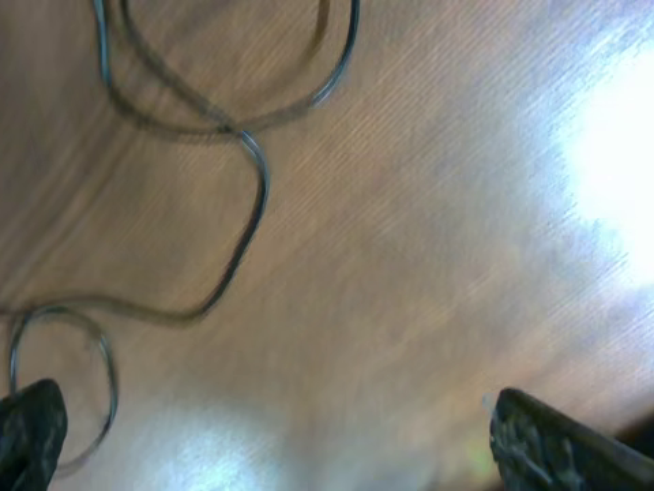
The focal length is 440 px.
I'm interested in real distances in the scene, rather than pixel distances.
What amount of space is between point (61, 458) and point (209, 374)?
0.474 ft

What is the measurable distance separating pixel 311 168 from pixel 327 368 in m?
0.120

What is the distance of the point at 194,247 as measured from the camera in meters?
0.234

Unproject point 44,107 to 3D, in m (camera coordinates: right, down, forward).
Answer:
(-0.141, -0.069, 0.206)

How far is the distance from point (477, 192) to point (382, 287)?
0.220 ft

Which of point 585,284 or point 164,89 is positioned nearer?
point 164,89

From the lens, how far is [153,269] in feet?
0.786

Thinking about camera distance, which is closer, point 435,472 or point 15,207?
point 15,207

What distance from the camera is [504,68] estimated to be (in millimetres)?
199

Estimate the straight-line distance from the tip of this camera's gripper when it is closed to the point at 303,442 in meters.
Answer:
0.213

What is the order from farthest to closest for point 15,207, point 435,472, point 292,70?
point 435,472, point 15,207, point 292,70

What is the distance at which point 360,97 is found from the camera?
0.204 metres

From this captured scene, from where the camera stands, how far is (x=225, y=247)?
23.4cm

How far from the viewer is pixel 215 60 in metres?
0.198

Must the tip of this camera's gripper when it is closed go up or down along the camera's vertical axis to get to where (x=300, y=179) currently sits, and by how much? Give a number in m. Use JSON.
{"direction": "up", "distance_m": 0.067}

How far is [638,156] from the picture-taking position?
213 millimetres

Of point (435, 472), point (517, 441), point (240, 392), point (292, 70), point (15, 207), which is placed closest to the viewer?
point (517, 441)

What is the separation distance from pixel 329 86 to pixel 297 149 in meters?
0.032

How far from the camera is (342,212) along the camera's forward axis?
22.5cm

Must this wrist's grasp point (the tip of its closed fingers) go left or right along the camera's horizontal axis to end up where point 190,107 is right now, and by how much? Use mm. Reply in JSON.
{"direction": "left", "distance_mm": 56}

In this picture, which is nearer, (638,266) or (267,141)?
(267,141)

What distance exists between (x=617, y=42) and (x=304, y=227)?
0.510 ft

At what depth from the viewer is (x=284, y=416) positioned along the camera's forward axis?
277mm

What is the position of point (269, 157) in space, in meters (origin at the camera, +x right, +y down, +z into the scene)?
(-0.029, -0.043, 0.215)

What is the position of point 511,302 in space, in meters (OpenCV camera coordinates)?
(0.096, 0.030, 0.243)

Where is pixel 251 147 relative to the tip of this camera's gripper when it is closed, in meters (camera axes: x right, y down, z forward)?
(-0.027, -0.082, 0.119)

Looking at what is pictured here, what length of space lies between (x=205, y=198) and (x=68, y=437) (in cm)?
20.9
